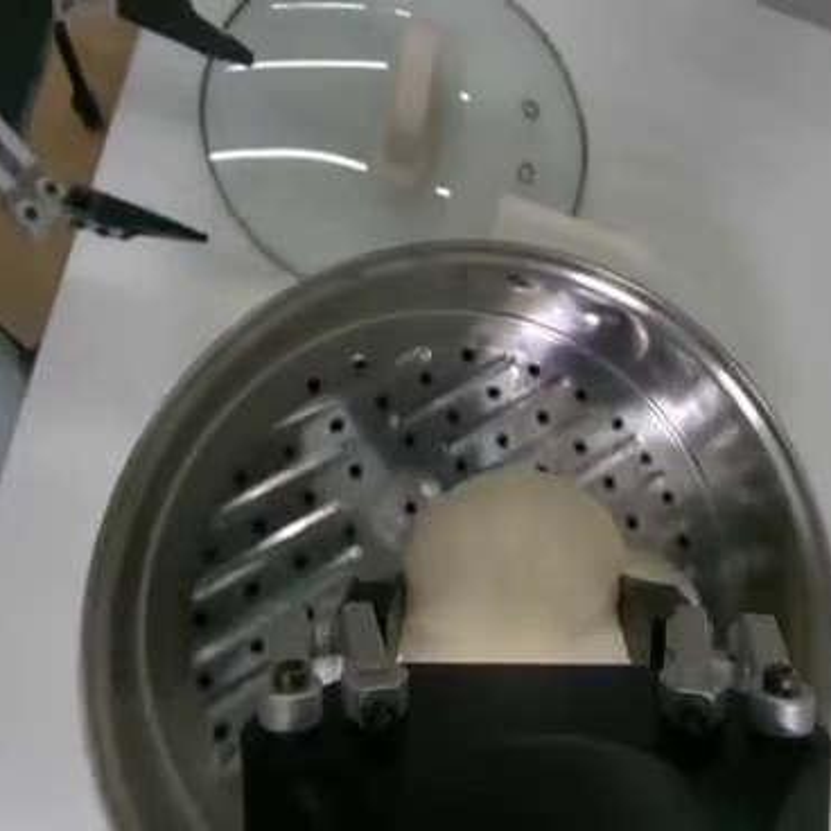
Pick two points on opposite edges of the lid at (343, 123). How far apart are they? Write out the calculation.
Physical size ≈ 28.0 cm
Edges: (205, 153), (567, 76)
Apparent size = sqrt((567 - 205)^2 + (153 - 76)^2) = 370 px
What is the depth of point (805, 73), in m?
0.635
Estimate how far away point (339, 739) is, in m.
0.140
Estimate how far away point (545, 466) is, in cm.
37.0
